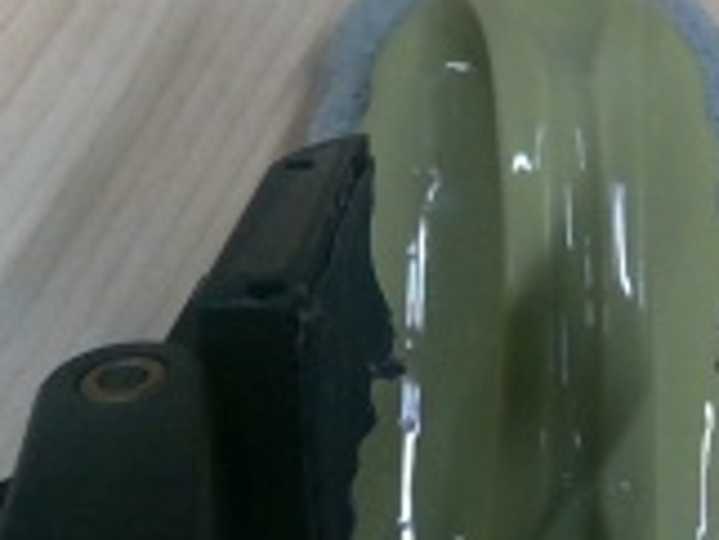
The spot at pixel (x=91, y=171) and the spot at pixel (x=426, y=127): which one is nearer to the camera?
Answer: I'd say the spot at pixel (x=426, y=127).
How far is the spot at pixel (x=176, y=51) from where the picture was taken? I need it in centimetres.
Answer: Somewhere near 19.2cm.
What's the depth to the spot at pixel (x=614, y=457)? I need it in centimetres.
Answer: 13.5cm.
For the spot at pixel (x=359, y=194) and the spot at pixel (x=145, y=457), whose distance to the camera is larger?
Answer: Looks like the spot at pixel (x=359, y=194).
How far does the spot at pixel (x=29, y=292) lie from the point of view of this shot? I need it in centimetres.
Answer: Around 18.8cm.
